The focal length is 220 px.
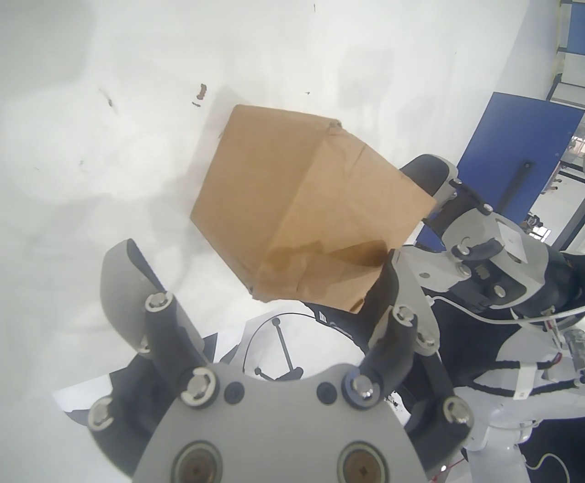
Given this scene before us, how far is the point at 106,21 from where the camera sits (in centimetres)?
8.0

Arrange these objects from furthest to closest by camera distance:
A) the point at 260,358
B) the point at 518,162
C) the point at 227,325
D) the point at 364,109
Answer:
the point at 260,358 → the point at 518,162 → the point at 227,325 → the point at 364,109

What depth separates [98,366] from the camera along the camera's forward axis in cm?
16.0

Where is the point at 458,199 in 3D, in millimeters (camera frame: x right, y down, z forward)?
(148, -36, 180)

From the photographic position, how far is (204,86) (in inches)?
4.51

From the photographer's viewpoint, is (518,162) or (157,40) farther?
(518,162)

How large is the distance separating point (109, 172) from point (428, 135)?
36.4cm

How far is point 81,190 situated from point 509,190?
70.5cm

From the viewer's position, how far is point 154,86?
10.2 centimetres

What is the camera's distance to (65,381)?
5.82 inches

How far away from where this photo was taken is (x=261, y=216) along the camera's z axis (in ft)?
0.306

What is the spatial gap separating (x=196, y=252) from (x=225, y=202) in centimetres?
6.8

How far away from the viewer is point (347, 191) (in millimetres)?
91

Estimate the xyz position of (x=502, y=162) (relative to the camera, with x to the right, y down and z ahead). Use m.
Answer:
(0.496, -0.179, 0.460)

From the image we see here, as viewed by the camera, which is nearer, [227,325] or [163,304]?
[163,304]

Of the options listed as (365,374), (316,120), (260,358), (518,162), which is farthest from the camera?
(260,358)

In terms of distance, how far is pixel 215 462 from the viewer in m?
0.045

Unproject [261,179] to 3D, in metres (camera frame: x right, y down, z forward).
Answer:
(-0.010, -0.027, 0.096)

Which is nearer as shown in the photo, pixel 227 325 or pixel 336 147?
pixel 336 147

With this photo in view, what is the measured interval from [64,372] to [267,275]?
18.0 centimetres

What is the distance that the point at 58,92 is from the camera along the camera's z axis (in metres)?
0.082

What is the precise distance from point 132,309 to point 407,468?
89 mm

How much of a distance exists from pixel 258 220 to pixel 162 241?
8.7 cm
